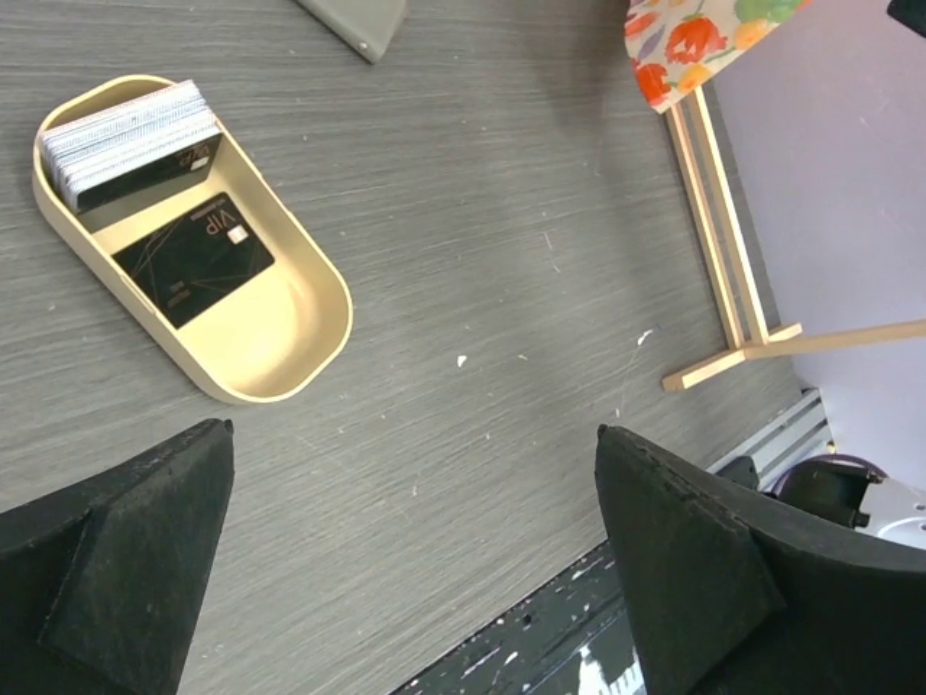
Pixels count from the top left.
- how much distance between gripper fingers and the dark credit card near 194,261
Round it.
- 27 cm.
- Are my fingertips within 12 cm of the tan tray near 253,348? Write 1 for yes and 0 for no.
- 0
